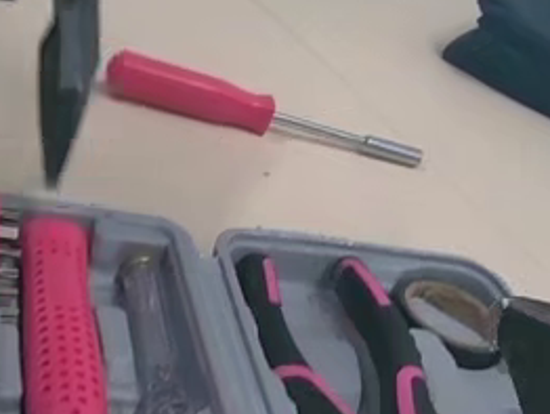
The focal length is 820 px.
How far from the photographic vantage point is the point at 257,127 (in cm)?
42.5

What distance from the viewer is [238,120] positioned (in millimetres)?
422

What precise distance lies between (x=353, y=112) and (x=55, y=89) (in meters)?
0.284

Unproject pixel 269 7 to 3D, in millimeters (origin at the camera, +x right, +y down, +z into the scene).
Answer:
(-5, -148, 626)

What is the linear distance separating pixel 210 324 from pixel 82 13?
0.332 ft

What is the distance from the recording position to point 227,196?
14.54 inches

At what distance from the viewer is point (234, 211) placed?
0.360 m

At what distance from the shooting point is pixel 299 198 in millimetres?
391

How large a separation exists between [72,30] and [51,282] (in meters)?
0.076

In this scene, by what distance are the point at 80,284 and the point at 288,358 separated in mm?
67

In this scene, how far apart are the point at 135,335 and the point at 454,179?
0.263 m

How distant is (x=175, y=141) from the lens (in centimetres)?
39.9

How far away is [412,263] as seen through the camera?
12.61 inches

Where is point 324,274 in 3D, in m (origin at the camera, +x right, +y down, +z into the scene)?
(0.017, 0.025, 0.305)

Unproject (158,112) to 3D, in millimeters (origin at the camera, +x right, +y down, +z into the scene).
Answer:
(-60, -48, 419)

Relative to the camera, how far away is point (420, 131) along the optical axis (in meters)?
0.514

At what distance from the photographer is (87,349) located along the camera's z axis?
227mm

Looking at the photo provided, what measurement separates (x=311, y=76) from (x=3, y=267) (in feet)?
1.046
